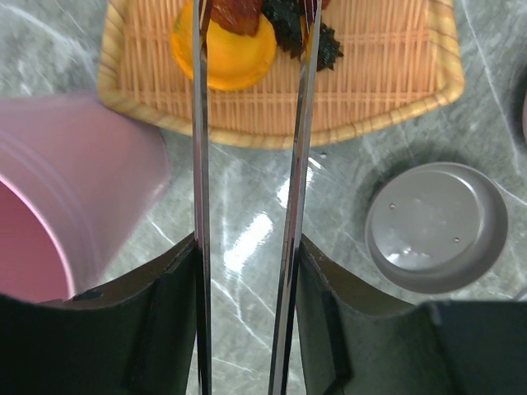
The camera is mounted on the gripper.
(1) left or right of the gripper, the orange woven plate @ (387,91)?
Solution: Right
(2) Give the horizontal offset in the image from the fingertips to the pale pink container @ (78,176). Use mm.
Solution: 69 millimetres to the left
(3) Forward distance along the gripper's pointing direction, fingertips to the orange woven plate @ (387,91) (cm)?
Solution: 11.9 centimetres
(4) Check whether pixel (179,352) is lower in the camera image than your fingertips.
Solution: Yes
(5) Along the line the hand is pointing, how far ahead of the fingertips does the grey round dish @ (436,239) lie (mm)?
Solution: 72 millimetres
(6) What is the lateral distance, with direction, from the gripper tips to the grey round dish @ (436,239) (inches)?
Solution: 6.2 inches to the right
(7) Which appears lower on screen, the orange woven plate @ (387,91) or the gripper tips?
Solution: The gripper tips
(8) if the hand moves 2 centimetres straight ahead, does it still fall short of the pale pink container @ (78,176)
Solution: No
